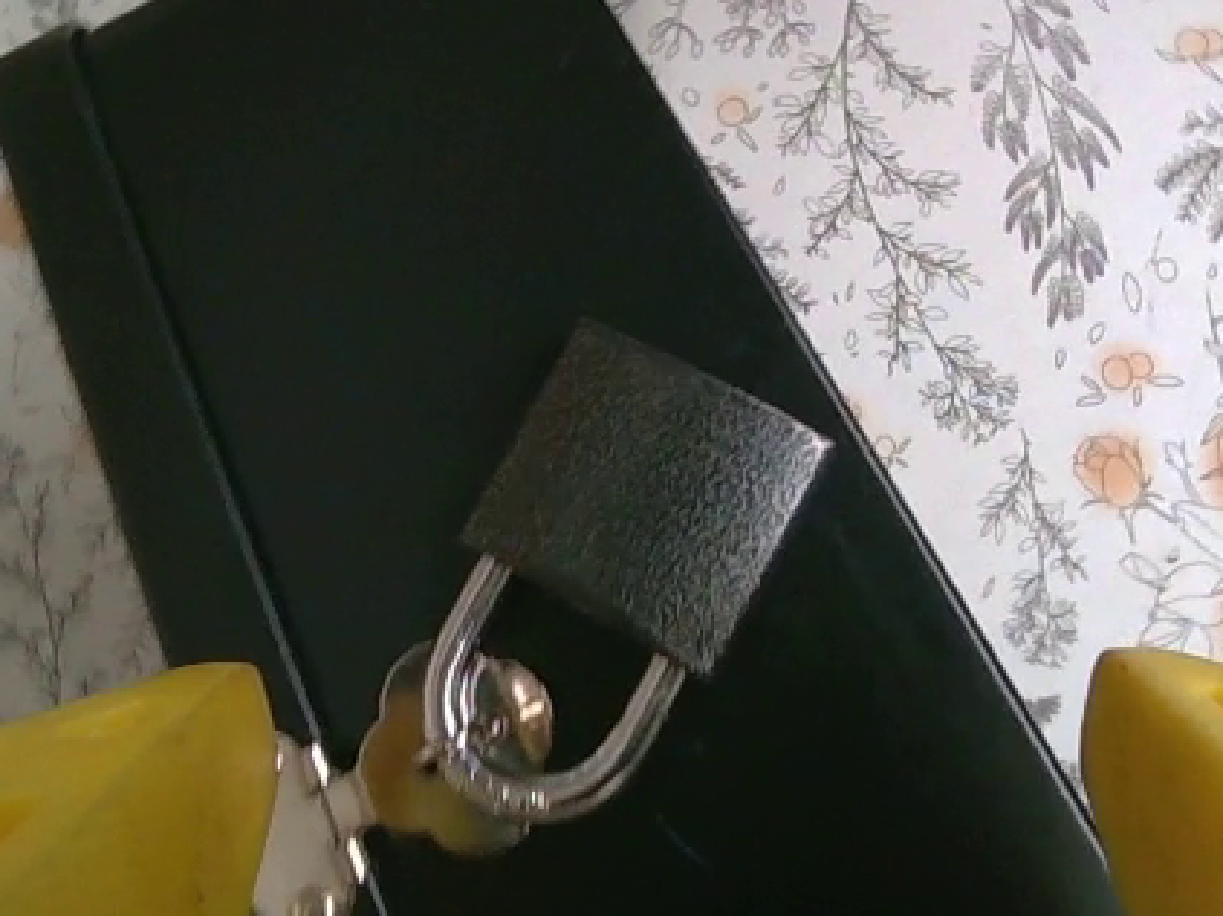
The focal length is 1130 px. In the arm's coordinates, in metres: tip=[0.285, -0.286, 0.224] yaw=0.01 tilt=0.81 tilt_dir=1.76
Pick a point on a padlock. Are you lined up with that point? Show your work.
Padlock: at (643, 524)
Spot straight below the gripper: (726, 703)
Offset right in the image ~ -0.007 m
Offset up in the image ~ 0.018 m
Image right, in the arm's axes = (cos(yaw), sin(yaw)) = (cos(0.01), sin(0.01)) = (1.000, 0.010)
Image up, in the arm's axes = (-sin(yaw), cos(yaw)) = (-0.010, 1.000)
Move = offset right * image right + offset up * image up = -0.007 * (1.000, 0.010) + 0.018 * (-0.010, 1.000) = (-0.007, 0.018) m
Target = tip + move = (0.285, -0.286) + (-0.007, 0.018) = (0.278, -0.268) m
Distance to move = sqrt((-0.007)**2 + 0.018**2) = 0.019 m
Lined up (within 0.02 m)? 0.019 < 0.02, so yes
